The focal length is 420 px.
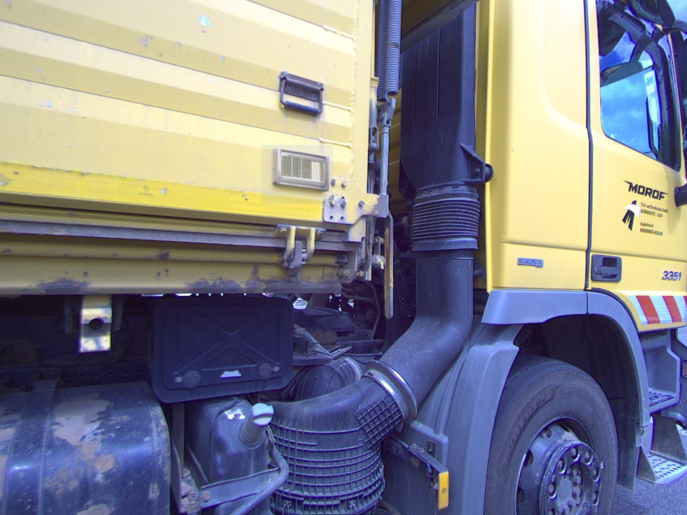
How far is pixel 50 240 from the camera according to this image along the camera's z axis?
1.05 meters

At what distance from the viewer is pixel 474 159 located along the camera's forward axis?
162 centimetres

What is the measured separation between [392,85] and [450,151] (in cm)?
61

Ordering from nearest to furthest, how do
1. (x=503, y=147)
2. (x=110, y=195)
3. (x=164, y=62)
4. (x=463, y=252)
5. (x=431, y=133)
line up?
1. (x=164, y=62)
2. (x=110, y=195)
3. (x=503, y=147)
4. (x=431, y=133)
5. (x=463, y=252)

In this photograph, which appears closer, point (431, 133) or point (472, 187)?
point (472, 187)

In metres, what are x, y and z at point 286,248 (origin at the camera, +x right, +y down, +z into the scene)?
(-0.16, -0.03, 1.21)

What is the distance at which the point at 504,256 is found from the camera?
1.66 m

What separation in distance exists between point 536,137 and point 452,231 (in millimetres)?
546

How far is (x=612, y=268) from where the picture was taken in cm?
199

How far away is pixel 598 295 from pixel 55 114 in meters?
2.09

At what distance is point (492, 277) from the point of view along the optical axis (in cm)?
168

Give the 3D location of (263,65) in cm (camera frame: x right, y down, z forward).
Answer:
(-21, -48, 110)

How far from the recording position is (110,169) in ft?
3.94

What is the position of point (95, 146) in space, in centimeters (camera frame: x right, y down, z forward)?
(-69, -30, 118)

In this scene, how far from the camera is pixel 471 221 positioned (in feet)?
5.23

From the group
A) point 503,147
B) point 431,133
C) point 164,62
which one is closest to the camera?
point 164,62

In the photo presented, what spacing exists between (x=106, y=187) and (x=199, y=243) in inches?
14.5

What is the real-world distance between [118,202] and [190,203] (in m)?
0.20

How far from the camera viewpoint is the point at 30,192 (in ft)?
3.47

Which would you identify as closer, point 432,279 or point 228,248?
point 228,248

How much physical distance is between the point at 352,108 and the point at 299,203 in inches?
15.7

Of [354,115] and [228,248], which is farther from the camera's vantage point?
[354,115]

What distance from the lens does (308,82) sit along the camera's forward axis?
3.80ft
